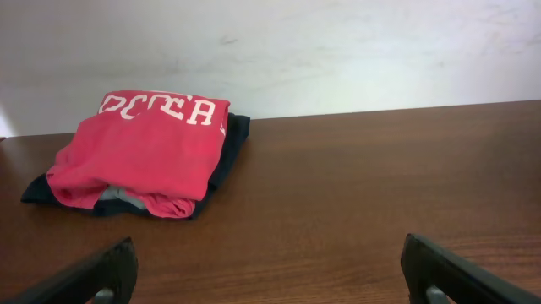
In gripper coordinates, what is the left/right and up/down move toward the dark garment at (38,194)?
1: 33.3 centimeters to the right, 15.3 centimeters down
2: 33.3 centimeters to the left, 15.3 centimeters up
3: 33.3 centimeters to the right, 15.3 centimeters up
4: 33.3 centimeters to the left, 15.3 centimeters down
4
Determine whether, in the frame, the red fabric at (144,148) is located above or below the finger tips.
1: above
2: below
1
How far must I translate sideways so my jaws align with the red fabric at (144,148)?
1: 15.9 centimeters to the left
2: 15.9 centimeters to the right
1
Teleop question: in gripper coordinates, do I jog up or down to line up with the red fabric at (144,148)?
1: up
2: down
2
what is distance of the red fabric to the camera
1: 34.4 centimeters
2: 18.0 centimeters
1
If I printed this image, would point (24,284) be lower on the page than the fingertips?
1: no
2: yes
2
